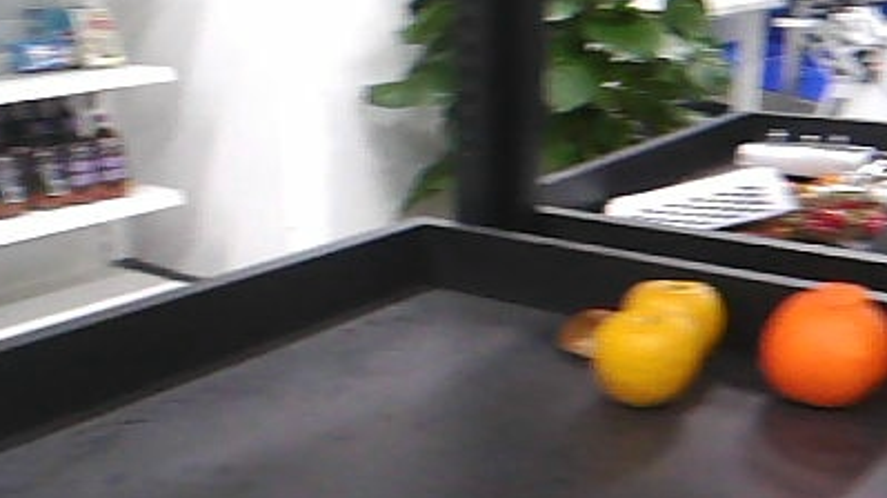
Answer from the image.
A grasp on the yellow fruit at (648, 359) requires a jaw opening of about 0.090 m.
